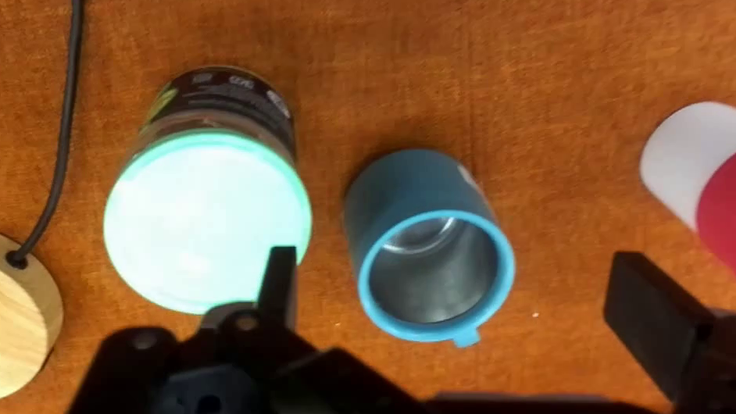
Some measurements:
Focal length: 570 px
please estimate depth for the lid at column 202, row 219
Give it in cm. 24.0 cm
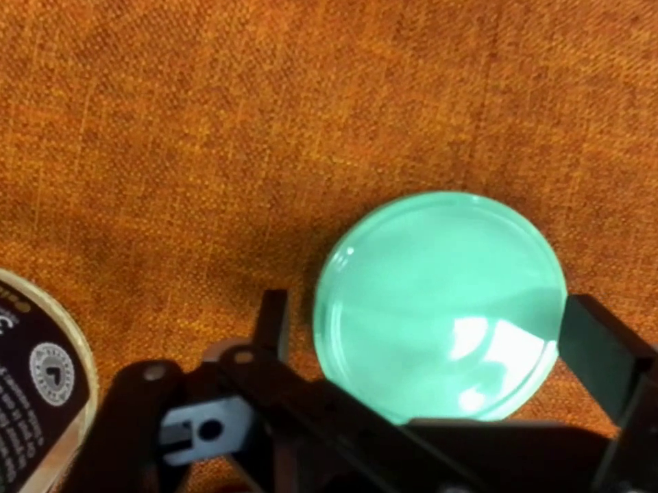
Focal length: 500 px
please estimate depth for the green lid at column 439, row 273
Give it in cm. 16.0 cm
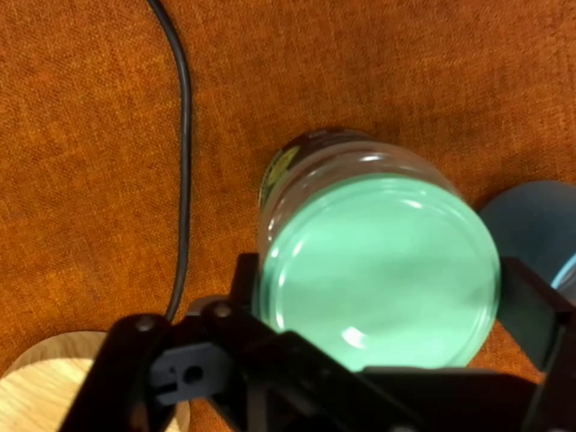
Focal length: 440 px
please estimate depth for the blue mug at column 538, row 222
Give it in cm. 21.9 cm
